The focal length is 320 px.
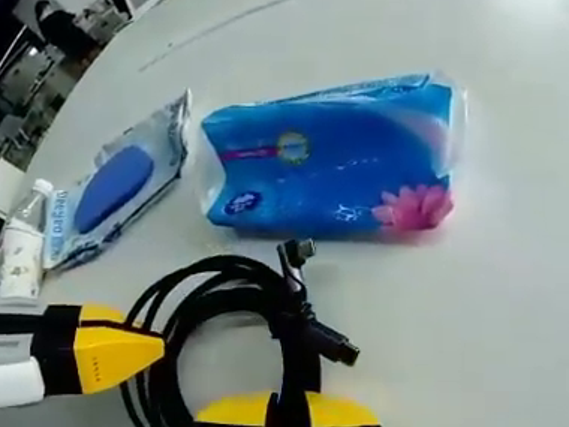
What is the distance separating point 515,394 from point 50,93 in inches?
196.35

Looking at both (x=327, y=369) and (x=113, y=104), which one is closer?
(x=327, y=369)

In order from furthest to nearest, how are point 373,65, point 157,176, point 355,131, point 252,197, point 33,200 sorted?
point 33,200
point 157,176
point 373,65
point 252,197
point 355,131

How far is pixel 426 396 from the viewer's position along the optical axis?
101 millimetres

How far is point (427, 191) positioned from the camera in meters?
0.131

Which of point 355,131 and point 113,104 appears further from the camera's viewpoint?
point 113,104

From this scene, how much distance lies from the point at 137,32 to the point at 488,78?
86.0 centimetres

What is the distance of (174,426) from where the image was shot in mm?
134

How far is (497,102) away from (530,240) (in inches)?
3.56

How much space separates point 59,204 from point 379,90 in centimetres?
34.1

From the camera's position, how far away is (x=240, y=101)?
0.824 feet

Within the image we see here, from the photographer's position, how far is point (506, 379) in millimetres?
89

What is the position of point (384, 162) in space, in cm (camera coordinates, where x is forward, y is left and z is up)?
(14.8, -4.8, 2.6)

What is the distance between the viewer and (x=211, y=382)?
0.142 meters

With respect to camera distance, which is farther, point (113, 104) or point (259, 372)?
point (113, 104)

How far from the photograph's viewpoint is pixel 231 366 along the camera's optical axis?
14.2 cm

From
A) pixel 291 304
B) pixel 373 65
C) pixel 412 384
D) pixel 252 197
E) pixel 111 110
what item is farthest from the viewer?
pixel 111 110

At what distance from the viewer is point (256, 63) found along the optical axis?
275 millimetres

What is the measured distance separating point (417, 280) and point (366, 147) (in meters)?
0.069

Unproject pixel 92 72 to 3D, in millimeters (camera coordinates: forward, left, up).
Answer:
(721, 543, 425)

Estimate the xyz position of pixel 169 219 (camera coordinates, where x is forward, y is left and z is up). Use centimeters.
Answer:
(21.5, 8.1, -0.3)

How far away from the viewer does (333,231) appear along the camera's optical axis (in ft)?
0.498

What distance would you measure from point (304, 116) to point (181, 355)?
0.479 ft
